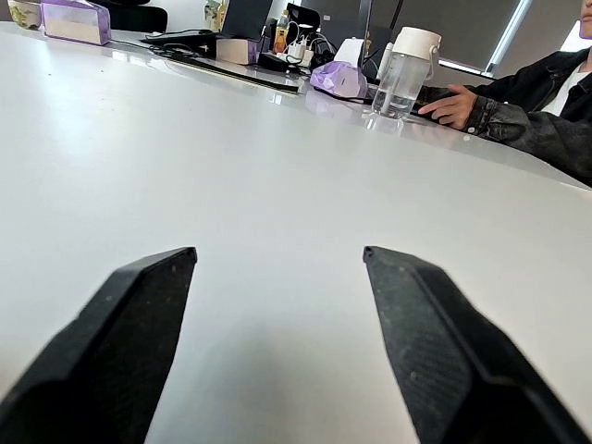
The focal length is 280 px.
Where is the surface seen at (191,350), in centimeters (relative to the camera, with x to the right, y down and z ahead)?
(-3.2, 3.6, 9.2)

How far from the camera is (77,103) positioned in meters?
0.247

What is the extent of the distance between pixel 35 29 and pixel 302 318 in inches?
31.31

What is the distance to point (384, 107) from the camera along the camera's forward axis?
59.4 cm

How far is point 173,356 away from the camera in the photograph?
0.084m

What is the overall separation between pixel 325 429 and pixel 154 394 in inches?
1.92

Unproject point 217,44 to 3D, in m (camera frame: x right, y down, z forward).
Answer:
(-0.193, -0.510, 0.744)

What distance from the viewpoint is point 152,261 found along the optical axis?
78 mm

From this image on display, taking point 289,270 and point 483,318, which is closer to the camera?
point 483,318

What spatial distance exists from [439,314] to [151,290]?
0.068 meters

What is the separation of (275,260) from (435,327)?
0.283 feet

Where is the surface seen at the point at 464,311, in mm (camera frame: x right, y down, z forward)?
(37, 16, 60)

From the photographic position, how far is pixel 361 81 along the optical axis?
0.658 m

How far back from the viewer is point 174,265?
0.084 metres

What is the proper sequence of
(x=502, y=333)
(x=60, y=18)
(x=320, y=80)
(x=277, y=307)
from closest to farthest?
(x=502, y=333) < (x=277, y=307) < (x=60, y=18) < (x=320, y=80)

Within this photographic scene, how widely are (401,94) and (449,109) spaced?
15.8cm

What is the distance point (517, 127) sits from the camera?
2.021 feet

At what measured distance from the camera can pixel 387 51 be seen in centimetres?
54.3

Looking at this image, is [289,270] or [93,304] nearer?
[93,304]

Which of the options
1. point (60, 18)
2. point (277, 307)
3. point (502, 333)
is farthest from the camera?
point (60, 18)

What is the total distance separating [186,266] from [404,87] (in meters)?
0.632

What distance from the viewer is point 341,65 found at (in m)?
0.634
